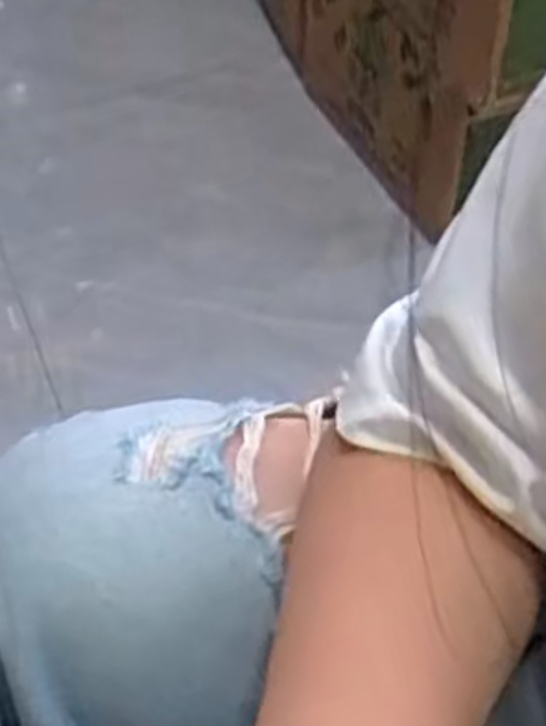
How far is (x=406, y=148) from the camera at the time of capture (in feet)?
4.67

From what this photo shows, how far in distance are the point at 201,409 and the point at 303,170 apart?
1.13 meters

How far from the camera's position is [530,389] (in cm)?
34.6

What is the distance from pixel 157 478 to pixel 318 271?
37.64 inches

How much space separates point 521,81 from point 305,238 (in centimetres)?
53.0

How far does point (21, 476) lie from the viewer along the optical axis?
448 mm

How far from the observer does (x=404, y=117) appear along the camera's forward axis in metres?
1.39

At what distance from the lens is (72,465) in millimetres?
442

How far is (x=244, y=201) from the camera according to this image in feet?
5.16

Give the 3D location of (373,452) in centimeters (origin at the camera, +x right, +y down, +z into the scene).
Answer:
(3.6, 3.3, 39.0)

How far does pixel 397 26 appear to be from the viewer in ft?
4.34

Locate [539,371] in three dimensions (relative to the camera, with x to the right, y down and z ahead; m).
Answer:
(0.084, 0.003, 0.343)

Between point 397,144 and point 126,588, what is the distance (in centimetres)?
108.8

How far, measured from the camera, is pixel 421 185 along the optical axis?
142.1 cm

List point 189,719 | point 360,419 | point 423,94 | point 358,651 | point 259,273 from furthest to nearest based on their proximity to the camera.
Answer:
point 259,273 > point 423,94 > point 189,719 > point 360,419 > point 358,651

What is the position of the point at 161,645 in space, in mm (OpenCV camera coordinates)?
(-45, 113, 421)

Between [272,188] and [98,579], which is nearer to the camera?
[98,579]

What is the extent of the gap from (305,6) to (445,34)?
324mm

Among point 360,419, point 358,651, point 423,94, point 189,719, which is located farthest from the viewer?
point 423,94

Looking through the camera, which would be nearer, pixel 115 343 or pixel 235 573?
pixel 235 573

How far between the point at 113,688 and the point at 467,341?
0.656 feet

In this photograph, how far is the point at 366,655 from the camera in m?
0.34

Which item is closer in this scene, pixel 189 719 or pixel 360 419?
pixel 360 419
